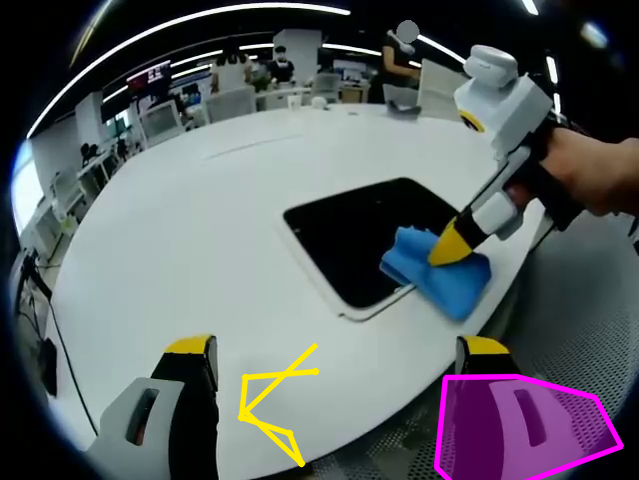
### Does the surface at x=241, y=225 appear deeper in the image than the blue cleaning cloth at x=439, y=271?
Yes

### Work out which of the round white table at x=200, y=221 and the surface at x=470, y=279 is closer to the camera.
surface at x=470, y=279

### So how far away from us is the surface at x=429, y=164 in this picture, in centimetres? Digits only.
42.6

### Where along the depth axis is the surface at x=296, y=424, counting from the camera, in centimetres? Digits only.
10.8

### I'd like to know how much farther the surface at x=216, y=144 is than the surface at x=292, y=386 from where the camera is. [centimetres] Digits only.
41.2

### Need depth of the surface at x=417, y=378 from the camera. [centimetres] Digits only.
13.2

